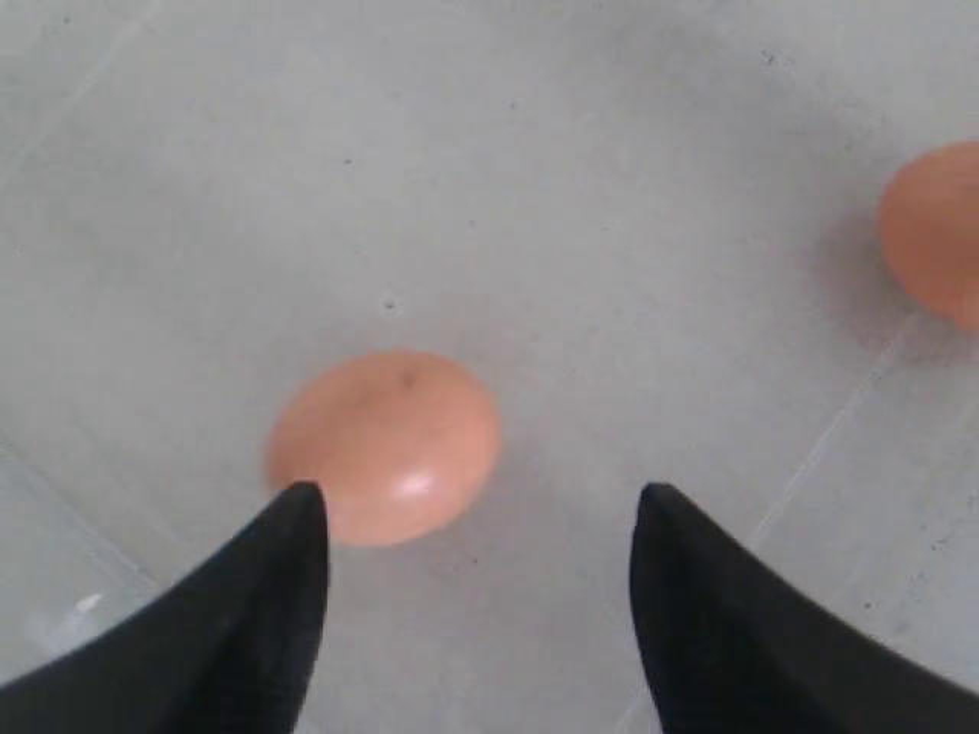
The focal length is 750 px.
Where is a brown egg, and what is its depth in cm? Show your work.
Position in the image: (929, 205)
Endpoints: (928, 153), (928, 308)
Size in the image = 308 - 153 = 155 px
True size: about 3.8 cm
Distance = focal length * true size / size in the image = 750 * 3.8 / 155 = 18.4 cm
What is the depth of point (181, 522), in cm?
20.3
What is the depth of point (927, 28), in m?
0.21
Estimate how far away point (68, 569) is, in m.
0.20
